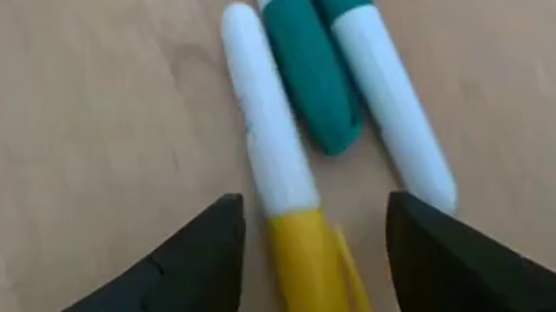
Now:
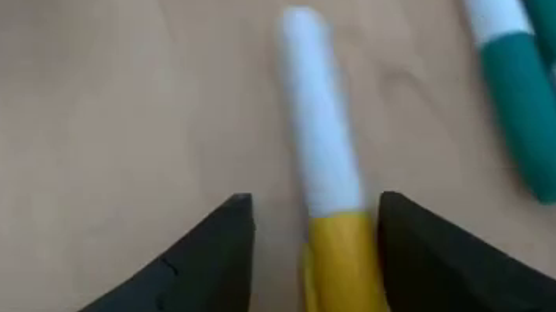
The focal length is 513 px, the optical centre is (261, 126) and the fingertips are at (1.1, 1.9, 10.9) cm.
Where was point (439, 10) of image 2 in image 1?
out of view
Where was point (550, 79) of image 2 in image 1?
[330, 35]
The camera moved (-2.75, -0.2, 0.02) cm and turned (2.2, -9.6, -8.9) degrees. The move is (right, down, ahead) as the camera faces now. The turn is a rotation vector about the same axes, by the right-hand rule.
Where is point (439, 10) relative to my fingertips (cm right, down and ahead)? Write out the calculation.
In image 1: out of view, so can't triangulate
Depth by eye ~ 13.1 cm
Right of the camera = (x - centre x) * depth / focal length = (439 - 261) * 13.1 / 513 = 4.5 cm
Down from the camera = (y - centre y) * depth / focal length = (10 - 126) * 13.1 / 513 = -3.0 cm
Offset = (right, down, depth) - fingertips = (4.5, -3.0, 13.1) - (1.1, 1.9, 10.9) = (3.4, -4.9, 2.2) cm
If I closed now, would that point be between the fingertips? no
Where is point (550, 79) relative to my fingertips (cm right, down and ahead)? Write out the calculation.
In image 1: (330, 35)
Lens distortion: small
Corrected for the turn = (330, 35) rotated by (-2.2, 9.6, 8.9) degrees = (432, 71)
Shift in x = 432 - 550 = -118 px
Pixels from centre = 432 - 261 = 171 px
Depth = (focal length * move right - pixels from centre * move ahead) / shift = (513 * (-2.75) - 171 * 0.02) / (-118) = (-1410.75 - 3.42) / (-118) = -1414.17 / (-118) = 12.0 cm
Right of the camera = (x - centre x) * depth / focal length = (550 - 261) * 12.0 / 513 = 6.8 cm
Down from the camera = (y - centre y) * depth / focal length = (79 - 126) * 12.0 / 513 = -1.1 cm
Offset = (right, down, depth) - fingertips = (6.8, -1.1, 12.0) - (1.1, 1.9, 10.9) = (5.7, -3.0, 1.1) cm
If I closed now, would that point be between the fingertips? no
